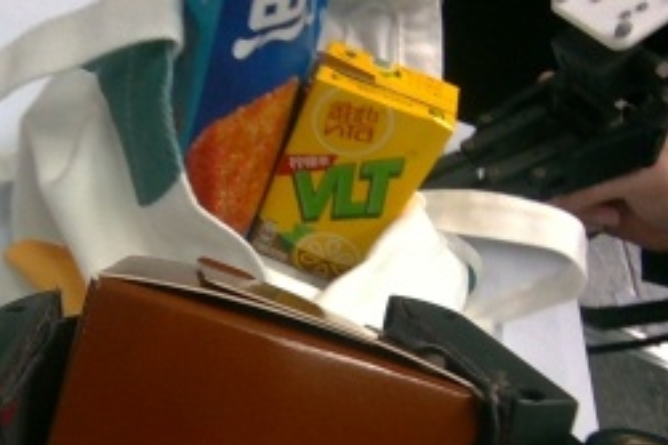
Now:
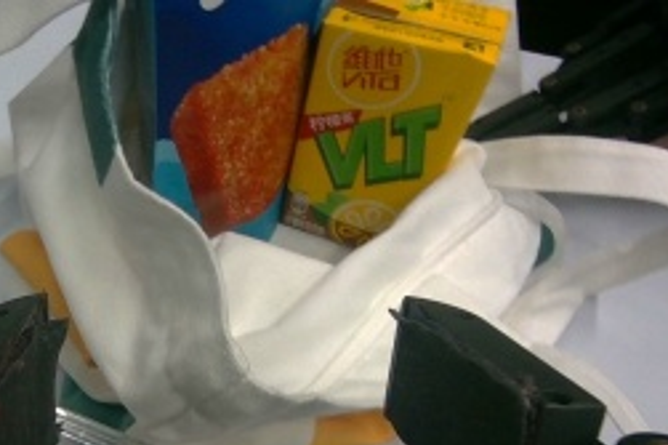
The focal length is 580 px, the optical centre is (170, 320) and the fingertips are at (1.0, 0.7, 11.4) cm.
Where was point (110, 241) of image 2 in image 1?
[148, 256]
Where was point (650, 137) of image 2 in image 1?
[545, 197]
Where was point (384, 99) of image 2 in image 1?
[358, 148]
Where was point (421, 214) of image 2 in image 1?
[389, 248]
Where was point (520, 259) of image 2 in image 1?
[459, 291]
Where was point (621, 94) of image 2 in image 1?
[525, 161]
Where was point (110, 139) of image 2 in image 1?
[172, 167]
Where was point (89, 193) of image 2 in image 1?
[124, 210]
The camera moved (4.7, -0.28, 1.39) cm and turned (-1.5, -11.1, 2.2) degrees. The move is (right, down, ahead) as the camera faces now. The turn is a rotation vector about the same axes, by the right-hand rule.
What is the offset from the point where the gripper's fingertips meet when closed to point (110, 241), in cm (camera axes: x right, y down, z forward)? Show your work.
Match in image 1: (148, 256)
Lens distortion: small
Corrected for the turn = (148, 256) rotated by (1.5, 11.1, -2.2) degrees = (258, 238)
Disparity in x = 258 − 110 = 148 px
Pixels from centre = 258 − 170 = 88 px
Depth = (focal length × move right − pixels from centre × move ahead) / disparity = (580 × 4.7 − 88 × 1.39) / 148 = (2726 − 122.32) / 148 = 2603.68 / 148 = 17.6 cm
Right of the camera = (x − centre x) × depth / focal length = (110 − 170) × 17.6 / 580 = -1.8 cm
Down from the camera = (y − centre y) × depth / focal length = (241 − 320) × 17.6 / 580 = -2.4 cm
From the fingertips = (right, down, depth) − fingertips = (-1.8, -2.4, 17.6) − (1.0, 0.7, 11.4) = (-2.8, -3.1, 6.2) cm
Would closing now pinch that exact spot? no
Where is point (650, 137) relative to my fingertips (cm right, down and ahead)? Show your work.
Match in image 1: (545, 197)
Lens distortion: small
Corrected for the turn = (545, 197) rotated by (1.5, 11.1, -2.2) degrees = (727, 140)
Disparity in x = 727 − 650 = 77 px
Pixels from centre = 727 − 170 = 557 px
Depth = (focal length × move right − pixels from centre × move ahead) / disparity = (580 × 4.7 − 557 × 1.39) / 77 = (2726 − 774.23) / 77 = 1951.77 / 77 = 25.3 cm
Right of the camera ≈ 21.2 cm
Down from the camera ≈ -8.0 cm
From the fingertips = (right, down, depth) − fingertips = (21.2, -8.0, 25.3) − (1.0, 0.7, 11.4) = (20.2, -8.7, 13.9) cm
Would closing now pinch that exact spot? no
